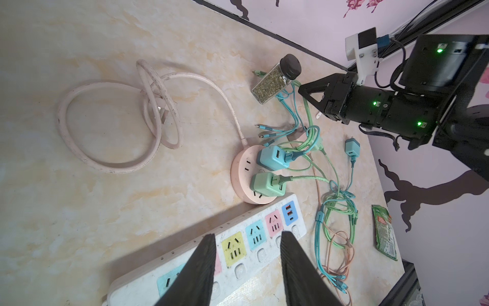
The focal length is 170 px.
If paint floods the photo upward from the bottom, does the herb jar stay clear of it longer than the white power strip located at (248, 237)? yes
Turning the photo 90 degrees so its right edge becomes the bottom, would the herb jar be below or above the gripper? below
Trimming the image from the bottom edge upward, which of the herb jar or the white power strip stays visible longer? the herb jar
